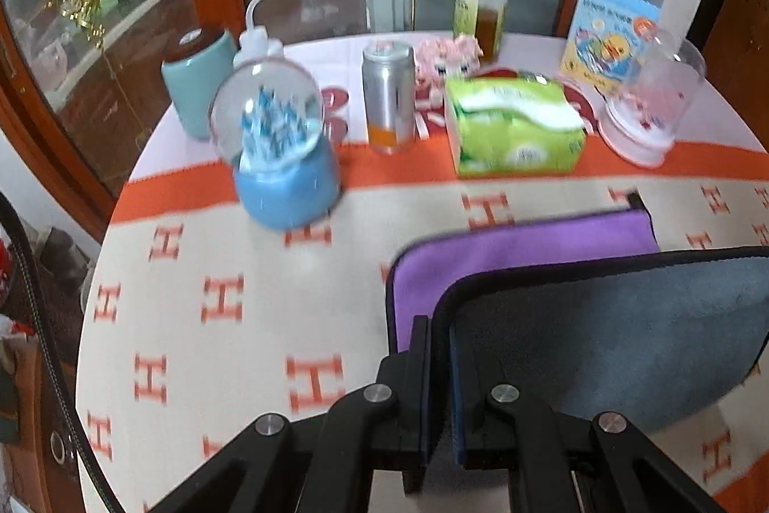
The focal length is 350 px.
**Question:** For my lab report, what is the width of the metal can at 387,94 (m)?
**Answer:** 0.052

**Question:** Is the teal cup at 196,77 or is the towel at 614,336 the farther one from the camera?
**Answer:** teal cup

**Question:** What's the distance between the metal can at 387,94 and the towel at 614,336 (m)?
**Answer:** 0.286

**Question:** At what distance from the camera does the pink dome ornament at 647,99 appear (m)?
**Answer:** 0.333

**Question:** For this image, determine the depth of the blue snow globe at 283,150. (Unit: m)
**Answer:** 0.264

